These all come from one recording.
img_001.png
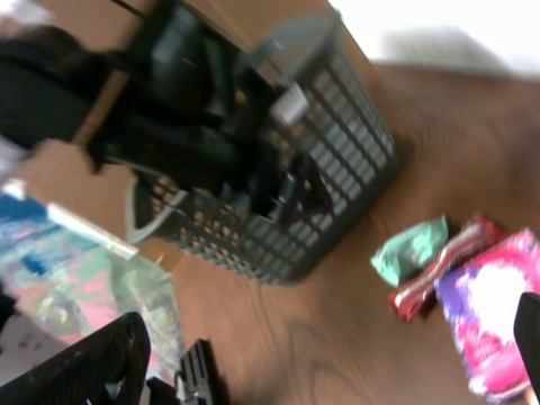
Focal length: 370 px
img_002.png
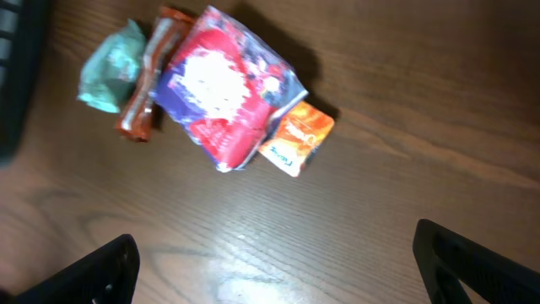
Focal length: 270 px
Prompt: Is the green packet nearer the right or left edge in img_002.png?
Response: left

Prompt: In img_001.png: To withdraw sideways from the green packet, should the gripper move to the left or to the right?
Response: left

